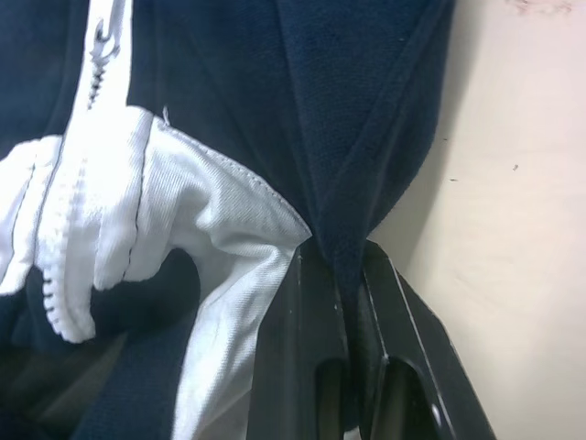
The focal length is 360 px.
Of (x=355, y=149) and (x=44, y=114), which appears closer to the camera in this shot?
(x=355, y=149)

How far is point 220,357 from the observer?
0.291 feet

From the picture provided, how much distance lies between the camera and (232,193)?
9.3cm

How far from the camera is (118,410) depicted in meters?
0.094

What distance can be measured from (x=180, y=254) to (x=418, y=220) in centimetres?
7.2

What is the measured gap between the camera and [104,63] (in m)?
0.110

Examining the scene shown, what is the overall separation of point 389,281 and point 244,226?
4.1 cm

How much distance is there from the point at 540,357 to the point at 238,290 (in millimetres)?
86

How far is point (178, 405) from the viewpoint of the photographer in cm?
8.8

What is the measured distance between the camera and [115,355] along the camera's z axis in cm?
10.4

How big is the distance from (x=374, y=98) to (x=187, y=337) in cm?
7.9

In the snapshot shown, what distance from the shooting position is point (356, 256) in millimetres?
74

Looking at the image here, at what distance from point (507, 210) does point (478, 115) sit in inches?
1.19

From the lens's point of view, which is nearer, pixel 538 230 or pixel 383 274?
pixel 383 274

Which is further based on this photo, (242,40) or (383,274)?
(242,40)

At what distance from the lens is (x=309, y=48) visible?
0.088m

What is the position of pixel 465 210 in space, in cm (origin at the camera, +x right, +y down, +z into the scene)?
(5.3, -0.3, 11.0)

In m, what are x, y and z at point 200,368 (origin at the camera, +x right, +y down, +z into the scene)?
(-0.023, 0.037, 0.090)

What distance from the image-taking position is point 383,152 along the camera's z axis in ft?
0.280

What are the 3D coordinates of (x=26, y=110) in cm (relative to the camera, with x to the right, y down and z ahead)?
(-9.0, -3.7, 11.9)

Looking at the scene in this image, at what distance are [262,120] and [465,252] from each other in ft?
0.237
